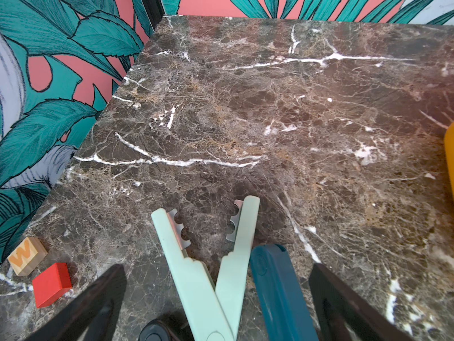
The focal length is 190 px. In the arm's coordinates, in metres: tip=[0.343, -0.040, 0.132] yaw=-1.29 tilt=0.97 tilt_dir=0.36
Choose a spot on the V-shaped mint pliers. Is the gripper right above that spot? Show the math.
V-shaped mint pliers: pixel (204, 274)
Going straight down, the gripper lands at: (228, 273)
Gap right in the image ≈ -0.023 m
Gap up in the image ≈ 0.000 m
Image right, in the arm's axes = (cos(yaw), sin(yaw)) = (cos(-1.29), sin(-1.29)) = (0.277, -0.961)
Image up, in the arm's axes = (-sin(yaw), cos(yaw)) = (0.961, 0.277)
Move = gap right * image right + gap up * image up = -0.023 * (0.277, -0.961) + 0.000 * (0.961, 0.277) = (-0.006, 0.022) m
New position = tip + move = (0.343, -0.040) + (-0.006, 0.022) = (0.337, -0.018) m
Distance to move = sqrt((-0.006)^2 + 0.022^2) = 0.023 m
Lined up (within 0.02 m)? 0.023 >= 0.02, so no
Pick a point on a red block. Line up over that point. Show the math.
Red block: pixel (51, 283)
Going straight down, the gripper lands at: (228, 273)
Gap right in the image ≈ -0.195 m
Gap up in the image ≈ -0.008 m
Image right, in the arm's axes = (cos(yaw), sin(yaw)) = (cos(-1.29), sin(-1.29)) = (0.277, -0.961)
Image up, in the arm's axes = (-sin(yaw), cos(yaw)) = (0.961, 0.277)
Move = gap right * image right + gap up * image up = -0.195 * (0.277, -0.961) + (-0.008) * (0.961, 0.277) = (-0.062, 0.185) m
New position = tip + move = (0.343, -0.040) + (-0.062, 0.185) = (0.281, 0.145) m
Distance to move = sqrt((-0.062)^2 + 0.185^2) = 0.195 m
Lined up before moving (within 0.02 m)? 0.195 >= 0.02, so no
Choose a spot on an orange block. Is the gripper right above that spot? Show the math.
Orange block: pixel (27, 256)
Going straight down, the gripper lands at: (228, 273)
Gap right in the image ≈ -0.239 m
Gap up in the image ≈ 0.018 m
Image right, in the arm's axes = (cos(yaw), sin(yaw)) = (cos(-1.29), sin(-1.29)) = (0.277, -0.961)
Image up, in the arm's axes = (-sin(yaw), cos(yaw)) = (0.961, 0.277)
Move = gap right * image right + gap up * image up = -0.239 * (0.277, -0.961) + 0.018 * (0.961, 0.277) = (-0.049, 0.235) m
New position = tip + move = (0.343, -0.040) + (-0.049, 0.235) = (0.294, 0.195) m
Distance to move = sqrt((-0.049)^2 + 0.235^2) = 0.240 m
Lined up (within 0.02 m)? 0.240 >= 0.02, so no
